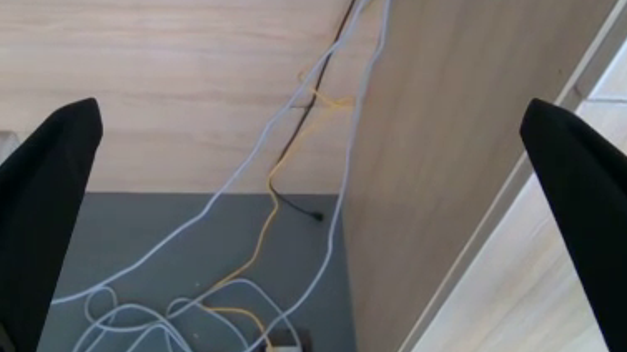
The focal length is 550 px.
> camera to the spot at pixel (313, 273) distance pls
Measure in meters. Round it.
It's 1.17m away.
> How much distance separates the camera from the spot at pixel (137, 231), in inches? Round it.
Roughly 46in from the viewpoint.
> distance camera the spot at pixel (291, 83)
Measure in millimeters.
About 1008mm from the camera.
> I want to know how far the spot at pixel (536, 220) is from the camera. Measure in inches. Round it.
Maybe 20in.
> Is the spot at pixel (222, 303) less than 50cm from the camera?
No
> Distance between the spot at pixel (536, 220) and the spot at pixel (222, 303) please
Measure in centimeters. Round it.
approx 74cm
